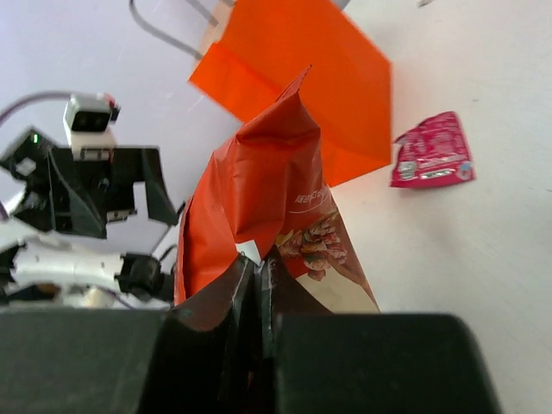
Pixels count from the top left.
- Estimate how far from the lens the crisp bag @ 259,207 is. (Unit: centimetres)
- Approximately 12.3 centimetres
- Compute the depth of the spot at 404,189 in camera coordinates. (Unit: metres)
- Approximately 0.428 metres
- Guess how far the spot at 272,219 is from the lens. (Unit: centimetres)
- Approximately 12.7 centimetres
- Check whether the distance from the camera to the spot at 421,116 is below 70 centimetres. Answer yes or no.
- Yes
